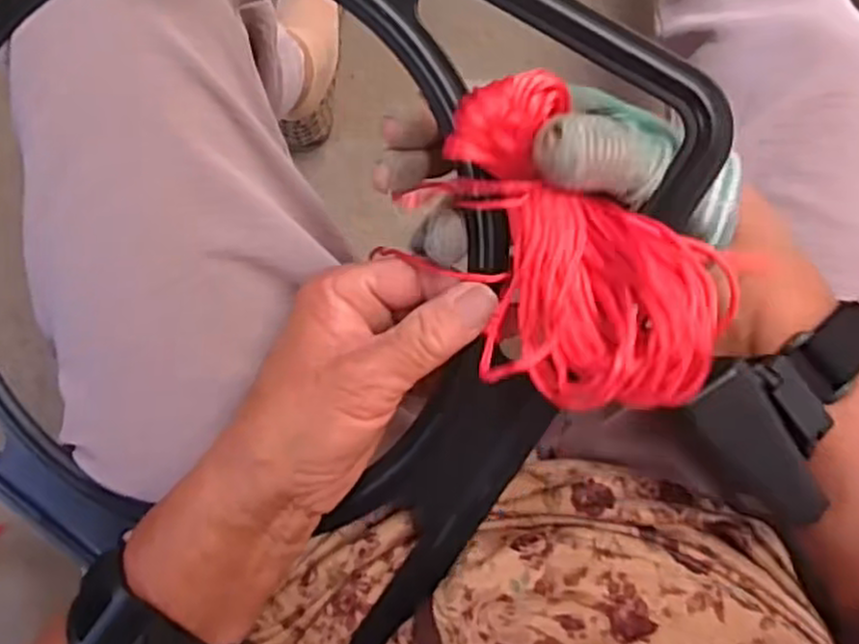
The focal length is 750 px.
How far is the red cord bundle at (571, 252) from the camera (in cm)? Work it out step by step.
Endpoints: (456, 114), (704, 383)
Real size ≈ 13.0 cm
Apparent size = sqrt((704 - 456)^2 + (383 - 114)^2) = 366 px
Depth = focal length * real size / apparent size = 750 * 13.0 / 366 = 26.6 cm
